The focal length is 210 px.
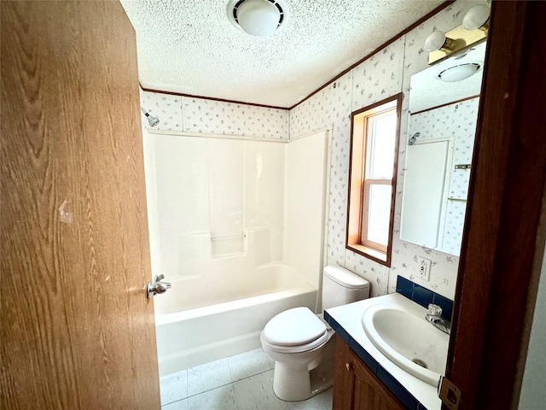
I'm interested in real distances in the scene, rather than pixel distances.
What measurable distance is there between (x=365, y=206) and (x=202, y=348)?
1733 millimetres

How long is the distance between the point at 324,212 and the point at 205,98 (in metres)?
1.68

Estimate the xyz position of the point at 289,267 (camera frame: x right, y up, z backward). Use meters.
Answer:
(0.20, -0.76, -2.56)

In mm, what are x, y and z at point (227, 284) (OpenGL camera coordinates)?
(-538, -940, -2502)

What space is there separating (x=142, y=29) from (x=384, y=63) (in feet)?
4.74

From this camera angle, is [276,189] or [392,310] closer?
[392,310]

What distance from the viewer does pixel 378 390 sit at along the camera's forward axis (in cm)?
83

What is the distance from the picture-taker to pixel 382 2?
1.00 meters

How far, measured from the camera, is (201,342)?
1.72 meters

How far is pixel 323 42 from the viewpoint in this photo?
4.25ft

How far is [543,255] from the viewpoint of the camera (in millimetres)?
360

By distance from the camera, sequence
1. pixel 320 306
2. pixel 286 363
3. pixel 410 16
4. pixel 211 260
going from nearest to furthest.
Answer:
pixel 410 16
pixel 286 363
pixel 320 306
pixel 211 260

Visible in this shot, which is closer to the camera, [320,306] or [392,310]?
[392,310]

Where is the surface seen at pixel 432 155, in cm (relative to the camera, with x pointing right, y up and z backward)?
(82, 25, -110)

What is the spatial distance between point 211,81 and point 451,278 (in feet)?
7.08

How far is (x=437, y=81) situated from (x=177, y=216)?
232cm

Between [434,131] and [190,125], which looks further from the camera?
[190,125]

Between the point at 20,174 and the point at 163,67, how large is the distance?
1.65m

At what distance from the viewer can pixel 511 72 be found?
1.15ft

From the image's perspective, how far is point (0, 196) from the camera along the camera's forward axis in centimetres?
33

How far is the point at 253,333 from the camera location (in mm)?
1860

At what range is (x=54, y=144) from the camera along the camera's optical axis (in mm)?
437

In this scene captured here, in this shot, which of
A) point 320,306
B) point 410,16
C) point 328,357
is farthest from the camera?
point 320,306
